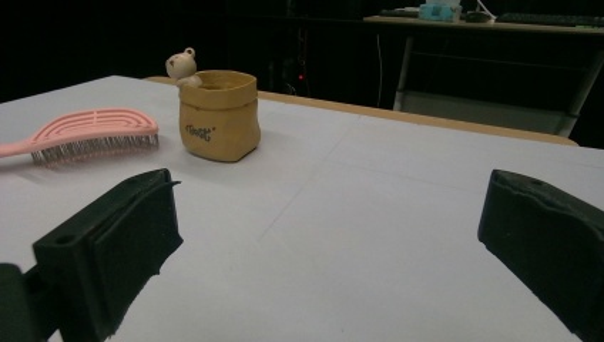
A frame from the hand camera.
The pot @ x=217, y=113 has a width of 76 mm.
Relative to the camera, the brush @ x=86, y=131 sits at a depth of 301 mm.
